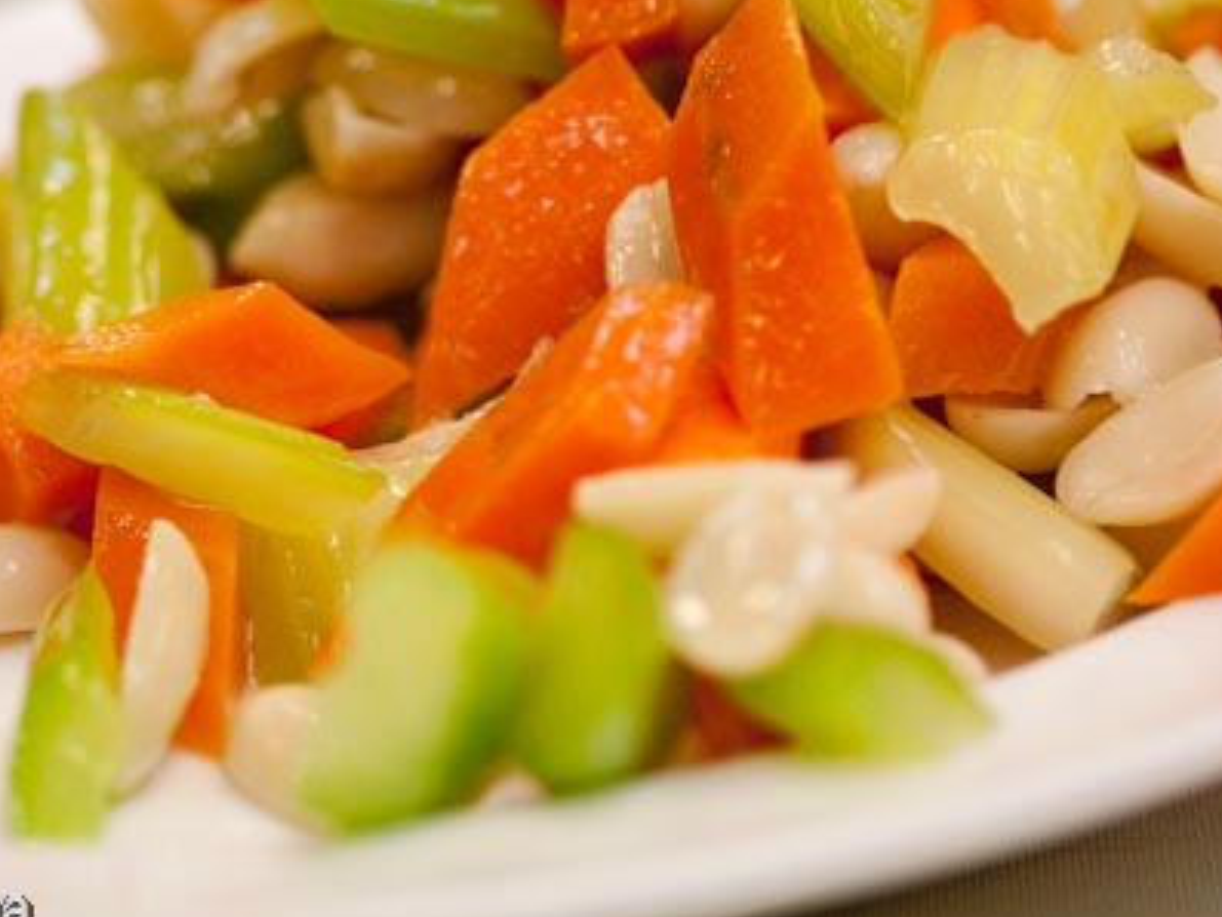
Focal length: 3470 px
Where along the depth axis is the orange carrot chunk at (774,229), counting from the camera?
Approximately 0.210 m

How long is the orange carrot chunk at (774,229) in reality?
Approximately 0.025 m

